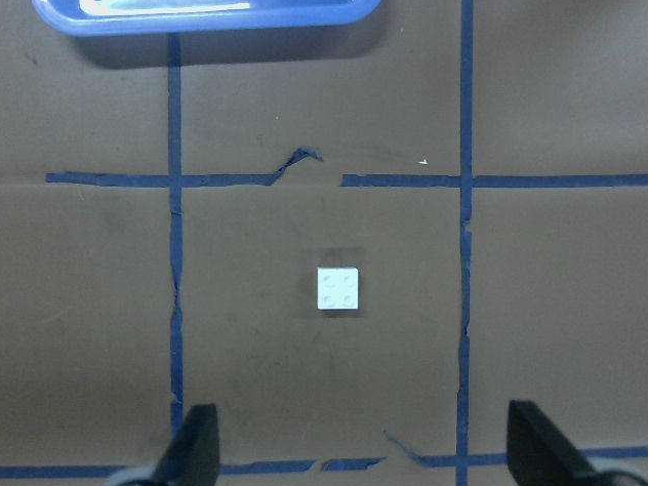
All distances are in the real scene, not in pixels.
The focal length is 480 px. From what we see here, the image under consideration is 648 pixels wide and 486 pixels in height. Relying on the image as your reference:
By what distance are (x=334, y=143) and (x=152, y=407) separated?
0.862 ft

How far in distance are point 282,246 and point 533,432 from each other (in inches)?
11.16

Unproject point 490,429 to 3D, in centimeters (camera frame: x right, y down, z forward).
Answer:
(14.1, 15.8, 40.4)

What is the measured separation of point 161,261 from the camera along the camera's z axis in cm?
38.7

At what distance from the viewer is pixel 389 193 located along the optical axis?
0.395 meters

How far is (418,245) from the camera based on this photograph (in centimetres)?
39.7

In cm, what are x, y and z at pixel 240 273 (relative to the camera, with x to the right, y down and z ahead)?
(-6.8, 2.5, 39.0)

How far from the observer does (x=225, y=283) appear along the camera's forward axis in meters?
0.390

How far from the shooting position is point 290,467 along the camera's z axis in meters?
0.396

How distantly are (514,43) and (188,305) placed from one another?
34.6 cm

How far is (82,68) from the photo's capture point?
379 mm

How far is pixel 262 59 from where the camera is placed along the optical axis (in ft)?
1.268

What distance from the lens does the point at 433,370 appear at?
15.75 inches

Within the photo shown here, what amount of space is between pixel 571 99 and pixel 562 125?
0.023m

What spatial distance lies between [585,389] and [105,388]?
1.321ft

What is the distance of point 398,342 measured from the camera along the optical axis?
39.8 centimetres

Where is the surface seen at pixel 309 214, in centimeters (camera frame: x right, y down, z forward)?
(-1.2, -2.3, 39.2)

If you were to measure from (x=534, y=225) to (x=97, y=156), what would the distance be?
14.29 inches
